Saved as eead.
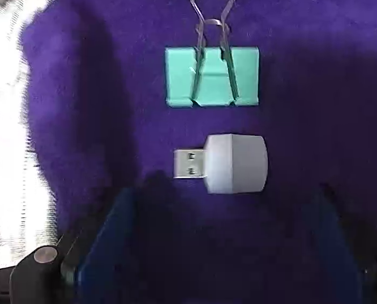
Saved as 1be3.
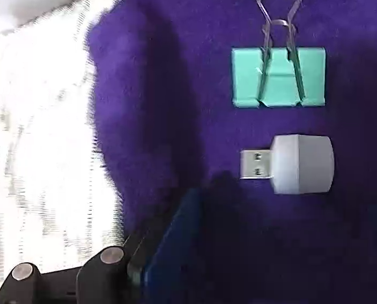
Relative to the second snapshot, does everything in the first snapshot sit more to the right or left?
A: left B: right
A: left

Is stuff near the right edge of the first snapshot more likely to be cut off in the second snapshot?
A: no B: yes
B: yes

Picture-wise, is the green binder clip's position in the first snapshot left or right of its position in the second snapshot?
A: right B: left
B: left

